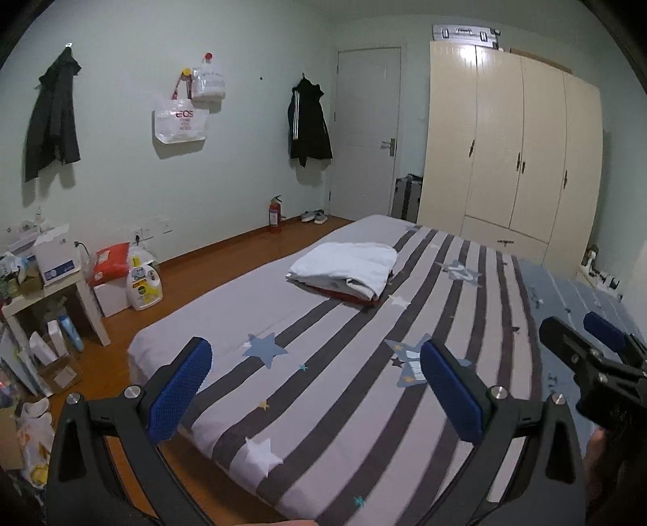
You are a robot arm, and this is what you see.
For this image, is the spot at (344, 236) less than 2 m away from the camera? Return a boolean.

True

Can you tell how far the spot at (306, 164) is from the camera? Answer in metres.

Approximately 2.69 m.

Can you estimate how far the spot at (344, 236) is from the spot at (403, 128)? Answer in metres.

1.89 m

Find out if the spot at (451, 81) is farther than 3 m from the camera
Return a boolean.

False

